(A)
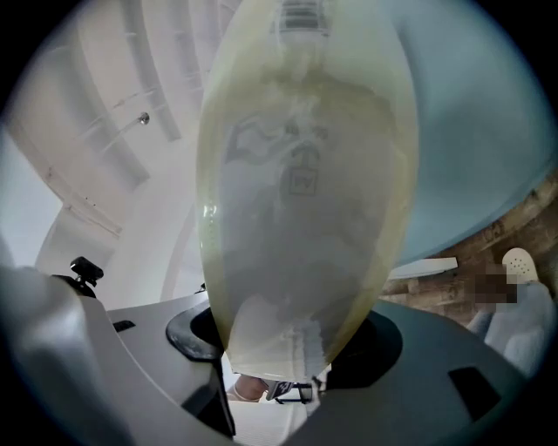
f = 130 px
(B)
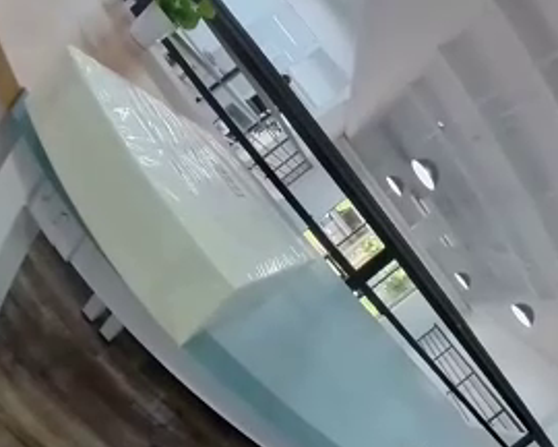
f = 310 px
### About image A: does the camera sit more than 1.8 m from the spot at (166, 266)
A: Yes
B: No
B

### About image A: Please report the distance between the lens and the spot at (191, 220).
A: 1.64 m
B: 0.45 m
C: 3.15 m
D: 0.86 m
A

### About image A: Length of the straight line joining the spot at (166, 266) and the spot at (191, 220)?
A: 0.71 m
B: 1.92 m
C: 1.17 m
A

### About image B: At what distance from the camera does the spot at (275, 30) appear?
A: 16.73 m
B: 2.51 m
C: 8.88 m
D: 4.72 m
D

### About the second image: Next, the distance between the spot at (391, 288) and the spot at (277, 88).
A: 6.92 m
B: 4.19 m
A

